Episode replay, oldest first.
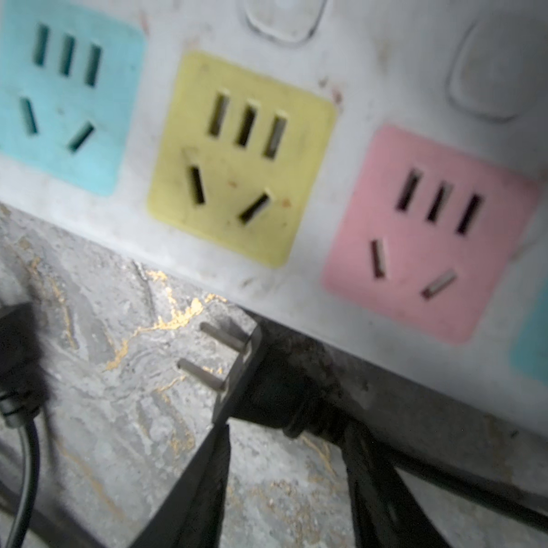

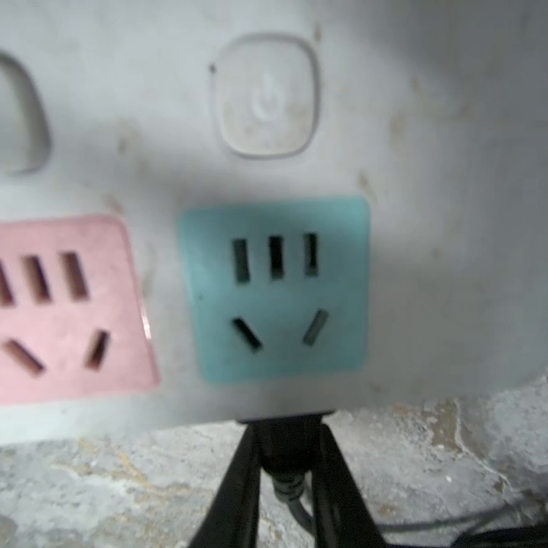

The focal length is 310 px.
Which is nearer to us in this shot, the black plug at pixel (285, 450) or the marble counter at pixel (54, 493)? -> The black plug.
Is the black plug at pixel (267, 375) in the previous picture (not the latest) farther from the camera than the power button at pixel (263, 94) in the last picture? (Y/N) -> Y.
